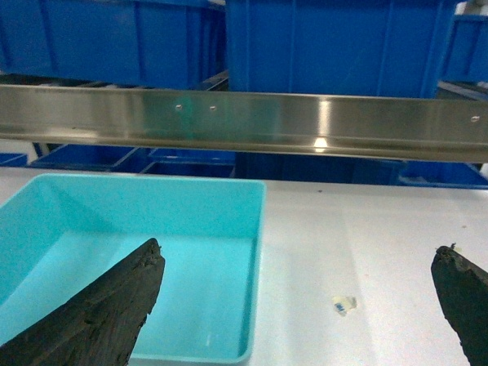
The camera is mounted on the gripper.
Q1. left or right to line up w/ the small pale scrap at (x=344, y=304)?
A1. It's right for the small pale scrap at (x=344, y=304).

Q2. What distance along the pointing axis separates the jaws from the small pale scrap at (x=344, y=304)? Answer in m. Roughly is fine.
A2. About 0.18 meters along the axis.

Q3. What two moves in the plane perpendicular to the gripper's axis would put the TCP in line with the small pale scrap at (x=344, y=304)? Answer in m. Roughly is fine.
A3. Go 0.08 meters to the right and 0.26 meters down.

